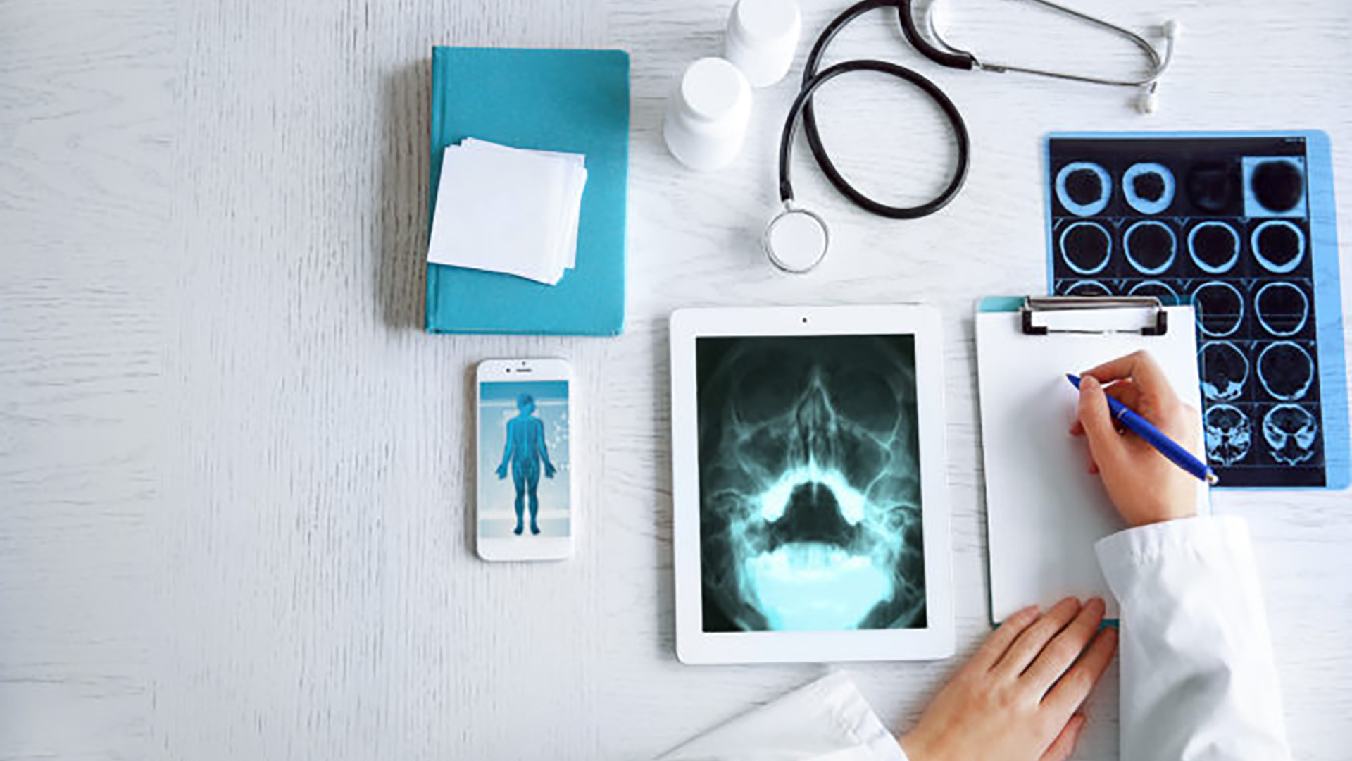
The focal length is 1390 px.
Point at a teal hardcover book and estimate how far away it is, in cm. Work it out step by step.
Pixel: (543, 123)
Edge pixels: (536, 51), (539, 332)
Size in pixels = √((539 − 536)² + (332 − 51)²) = 281 px
True size ≈ 19.5 cm
Depth = focal length × true size / size in pixels = 1390 × 19.5 / 281 = 96.5 cm
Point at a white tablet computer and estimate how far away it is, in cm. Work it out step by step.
Pixel: (809, 485)
Edge pixels: (800, 309), (820, 658)
Size in pixels = √((820 − 800)² + (658 − 309)²) = 350 px
True size ≈ 24.0 cm
Depth = focal length × true size / size in pixels = 1390 × 24.0 / 350 = 95.3 cm
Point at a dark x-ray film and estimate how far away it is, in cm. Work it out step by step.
Pixel: (1213, 268)
Edge pixels: (1127, 138), (1327, 480)
Size in pixels = √((1327 − 1127)² + (480 − 138)²) = 396 px
True size ≈ 27.9 cm
Depth = focal length × true size / size in pixels = 1390 × 27.9 / 396 = 97.9 cm
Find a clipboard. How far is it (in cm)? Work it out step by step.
Pixel: (1043, 443)
Edge pixels: (1015, 611), (1086, 297)
Size in pixels = √((1086 − 1015)² + (611 − 297)²) = 322 px
True size ≈ 22.2 cm
Depth = focal length × true size / size in pixels = 1390 × 22.2 / 322 = 95.8 cm
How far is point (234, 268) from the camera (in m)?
0.974
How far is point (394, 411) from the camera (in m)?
0.962
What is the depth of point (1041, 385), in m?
0.962
